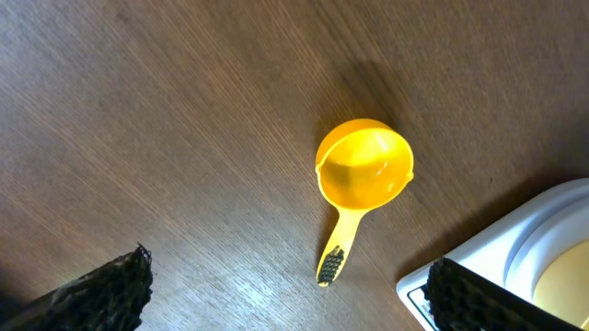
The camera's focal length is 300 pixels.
Q: How far is the white scale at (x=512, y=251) in front of your fingers, counting only the gripper's forward direction? A rough figure will do.
A: roughly 12 cm
Q: how far is the hand from the small yellow scoop at the finger tips
A rough figure will do.
A: roughly 15 cm
Q: How far should you strafe to line up with the white scale? A rough figure will do.
A: right 19 cm
